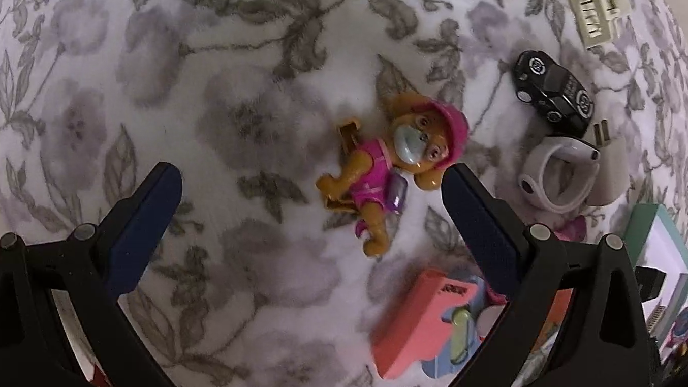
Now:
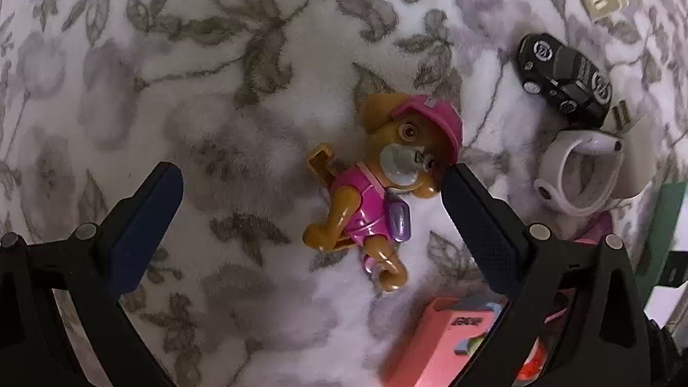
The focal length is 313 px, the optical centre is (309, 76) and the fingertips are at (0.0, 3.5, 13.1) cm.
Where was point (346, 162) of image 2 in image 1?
[365, 137]
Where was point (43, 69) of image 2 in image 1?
[82, 27]
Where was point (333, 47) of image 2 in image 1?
[362, 39]
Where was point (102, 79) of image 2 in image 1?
[146, 41]
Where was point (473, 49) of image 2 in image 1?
[478, 56]
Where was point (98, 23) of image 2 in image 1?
out of view
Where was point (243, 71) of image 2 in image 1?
[283, 50]
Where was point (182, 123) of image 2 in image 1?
[223, 89]
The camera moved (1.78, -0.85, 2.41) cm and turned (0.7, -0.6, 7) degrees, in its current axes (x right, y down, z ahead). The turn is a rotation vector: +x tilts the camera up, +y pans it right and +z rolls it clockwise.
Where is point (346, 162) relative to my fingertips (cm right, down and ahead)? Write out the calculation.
Match in image 1: (365, 137)
Lens distortion: small
Without the rotation = (365, 137) rotated by (-0.7, 0.6, -7) degrees = (376, 134)
Parallax in x = 376 - 346 = 30 px
Pixels from centre = 376 - 309 = 67 px
Depth = (focal length * move right - pixels from centre * move ahead) / parallax = (313 * 1.78 - 67 * 2.41) / 30 = (557.14 - 161.47) / 30 = 395.67 / 30 = 13.2 cm
Right of the camera: about 1.6 cm
Down from the camera: about 3.8 cm
From the fingertips = (right, down, depth) - fingertips = (1.6, 3.8, 13.2) - (0.0, 3.5, 13.1) = (1.6, 0.3, 0.1) cm
Would the fingertips close on that exact spot? yes
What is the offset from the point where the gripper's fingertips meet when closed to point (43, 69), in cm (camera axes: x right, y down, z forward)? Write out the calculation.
Match in image 1: (82, 27)
Lens distortion: too large to triangulate
Depth: about 15.4 cm
Right of the camera: about -17.9 cm
Down from the camera: about -0.4 cm
From the fingertips = (right, down, depth) - fingertips = (-17.9, -0.4, 15.4) - (0.0, 3.5, 13.1) = (-17.9, -3.9, 2.3) cm
Would the fingertips close on that exact spot? no
